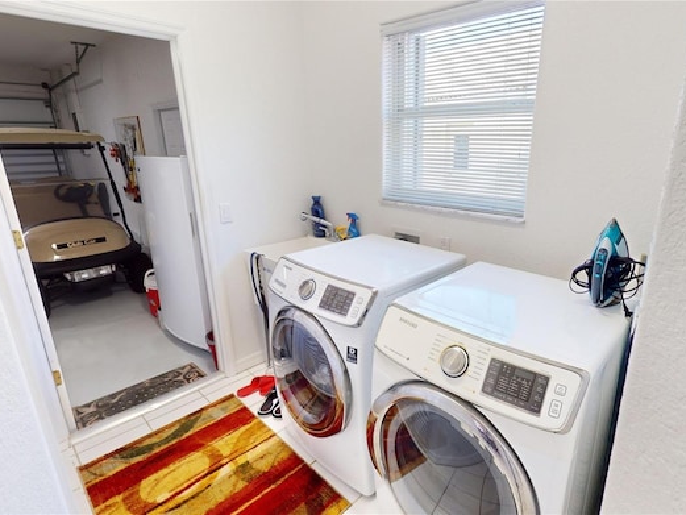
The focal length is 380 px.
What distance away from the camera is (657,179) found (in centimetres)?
135

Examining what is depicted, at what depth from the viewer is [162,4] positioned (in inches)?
76.7

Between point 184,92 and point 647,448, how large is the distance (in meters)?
2.37

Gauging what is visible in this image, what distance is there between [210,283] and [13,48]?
424 centimetres

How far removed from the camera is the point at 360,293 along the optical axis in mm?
1421

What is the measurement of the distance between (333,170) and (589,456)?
2.11 meters

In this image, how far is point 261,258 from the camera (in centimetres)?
239

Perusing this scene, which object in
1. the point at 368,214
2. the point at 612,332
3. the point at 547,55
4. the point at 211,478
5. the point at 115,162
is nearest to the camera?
the point at 612,332

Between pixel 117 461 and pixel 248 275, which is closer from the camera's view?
pixel 117 461

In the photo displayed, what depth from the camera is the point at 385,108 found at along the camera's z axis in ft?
7.30

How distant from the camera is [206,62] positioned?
2.17 meters

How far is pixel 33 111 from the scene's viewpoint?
229 inches

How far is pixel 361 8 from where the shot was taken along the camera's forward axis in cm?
216

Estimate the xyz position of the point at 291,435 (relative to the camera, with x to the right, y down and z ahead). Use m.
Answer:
(-0.27, 0.94, 2.02)

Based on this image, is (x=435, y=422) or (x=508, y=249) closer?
(x=435, y=422)

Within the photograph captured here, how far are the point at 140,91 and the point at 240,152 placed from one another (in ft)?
6.83

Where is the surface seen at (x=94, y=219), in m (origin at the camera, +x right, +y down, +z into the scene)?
(-2.49, -0.38, 3.89)

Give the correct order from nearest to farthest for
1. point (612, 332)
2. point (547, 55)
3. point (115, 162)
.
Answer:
point (612, 332)
point (547, 55)
point (115, 162)

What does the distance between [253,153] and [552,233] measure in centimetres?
181

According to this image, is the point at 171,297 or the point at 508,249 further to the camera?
the point at 171,297

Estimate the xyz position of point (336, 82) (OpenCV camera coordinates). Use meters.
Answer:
(-0.04, -1.12, 2.43)

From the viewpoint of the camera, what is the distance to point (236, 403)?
7.76 ft

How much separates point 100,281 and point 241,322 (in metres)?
2.08
